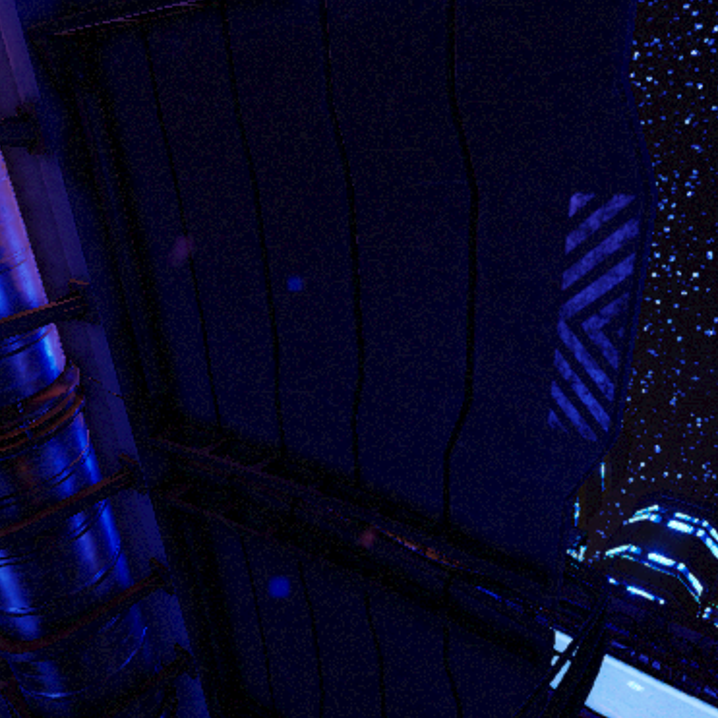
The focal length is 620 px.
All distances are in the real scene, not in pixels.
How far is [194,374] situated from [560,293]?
3687 millimetres

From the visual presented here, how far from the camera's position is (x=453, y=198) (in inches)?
144

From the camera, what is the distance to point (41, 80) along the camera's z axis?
4.92 metres

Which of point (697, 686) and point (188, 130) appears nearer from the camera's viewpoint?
point (188, 130)

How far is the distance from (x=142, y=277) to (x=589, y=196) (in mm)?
4062

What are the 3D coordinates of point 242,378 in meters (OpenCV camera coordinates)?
(-1.08, 0.19, 5.55)

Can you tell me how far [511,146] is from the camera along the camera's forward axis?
132 inches

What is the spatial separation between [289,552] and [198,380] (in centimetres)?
188

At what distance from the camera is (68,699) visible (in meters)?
6.77

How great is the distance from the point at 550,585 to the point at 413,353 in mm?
1789

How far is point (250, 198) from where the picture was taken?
4.69 m

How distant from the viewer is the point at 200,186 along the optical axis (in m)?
4.95

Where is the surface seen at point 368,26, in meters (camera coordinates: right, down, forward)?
(0.03, -1.82, 3.64)

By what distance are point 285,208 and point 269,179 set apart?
0.23 meters

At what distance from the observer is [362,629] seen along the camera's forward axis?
5890mm

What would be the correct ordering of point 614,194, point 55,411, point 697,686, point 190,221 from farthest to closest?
point 697,686 → point 55,411 → point 190,221 → point 614,194

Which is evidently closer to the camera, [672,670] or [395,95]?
[395,95]

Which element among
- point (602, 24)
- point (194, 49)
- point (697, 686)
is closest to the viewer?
point (602, 24)

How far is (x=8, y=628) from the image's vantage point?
20.6 feet

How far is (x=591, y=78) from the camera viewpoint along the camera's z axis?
3.01 meters

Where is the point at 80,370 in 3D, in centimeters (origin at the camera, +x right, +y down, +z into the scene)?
(-314, 14, 664)

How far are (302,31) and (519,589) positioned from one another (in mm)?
3893

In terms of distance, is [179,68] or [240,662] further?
[240,662]
